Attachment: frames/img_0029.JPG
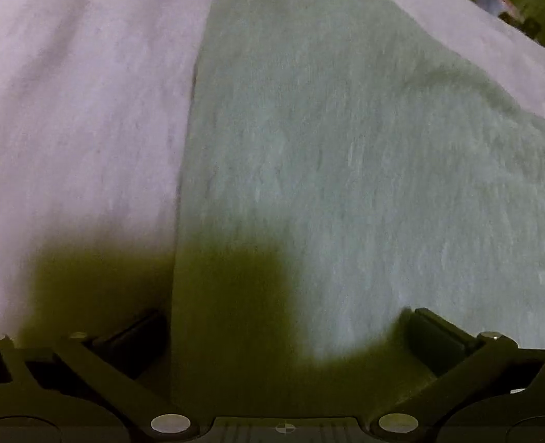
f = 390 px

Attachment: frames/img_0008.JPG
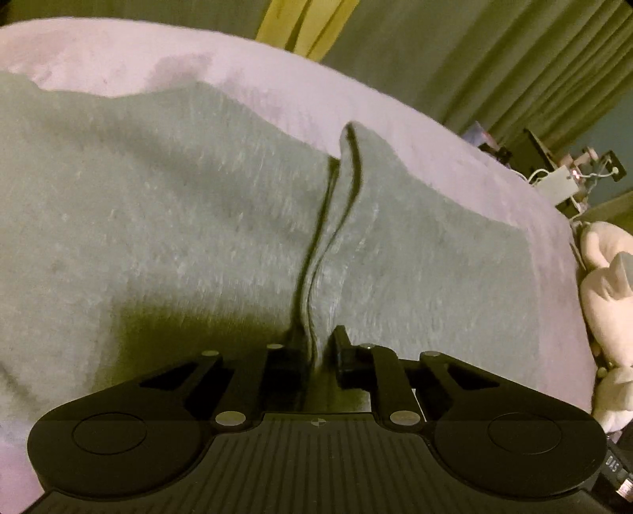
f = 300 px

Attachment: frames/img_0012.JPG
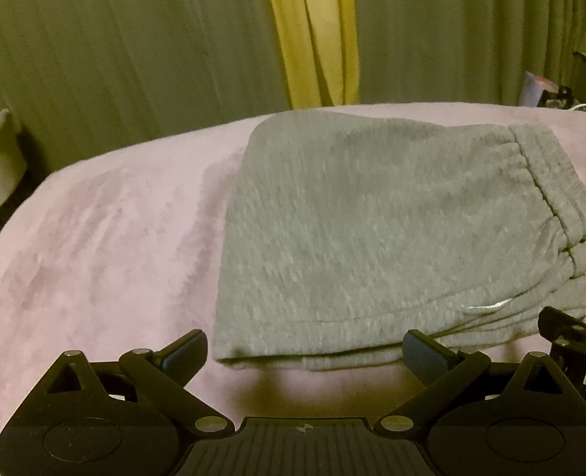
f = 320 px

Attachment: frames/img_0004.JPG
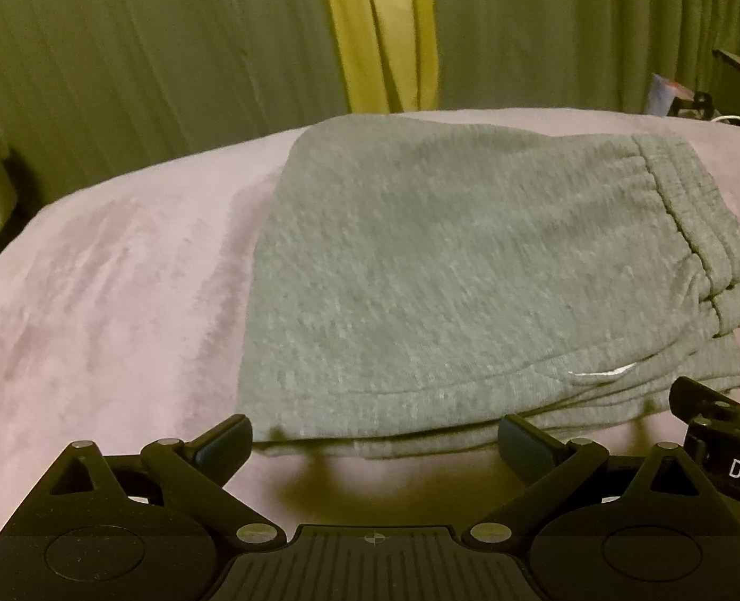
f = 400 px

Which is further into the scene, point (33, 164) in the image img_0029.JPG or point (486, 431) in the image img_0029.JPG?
Point (33, 164) in the image img_0029.JPG

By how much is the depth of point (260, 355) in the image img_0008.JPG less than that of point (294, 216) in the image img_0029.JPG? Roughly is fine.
2 inches

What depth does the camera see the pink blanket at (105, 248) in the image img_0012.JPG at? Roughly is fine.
Roughly 14 inches

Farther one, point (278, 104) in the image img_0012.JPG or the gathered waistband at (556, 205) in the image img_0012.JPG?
Point (278, 104) in the image img_0012.JPG

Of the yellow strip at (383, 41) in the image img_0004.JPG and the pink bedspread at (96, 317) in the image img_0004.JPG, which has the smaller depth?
The pink bedspread

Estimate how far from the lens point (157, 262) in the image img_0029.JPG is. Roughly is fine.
Roughly 6 inches

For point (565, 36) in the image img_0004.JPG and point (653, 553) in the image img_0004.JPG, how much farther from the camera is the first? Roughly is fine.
Roughly 34 inches

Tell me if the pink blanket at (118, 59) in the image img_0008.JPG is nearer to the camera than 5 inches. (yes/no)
No

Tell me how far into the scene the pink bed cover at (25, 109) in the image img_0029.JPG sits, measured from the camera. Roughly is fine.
Roughly 6 inches

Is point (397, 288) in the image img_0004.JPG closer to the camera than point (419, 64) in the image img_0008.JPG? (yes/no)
Yes

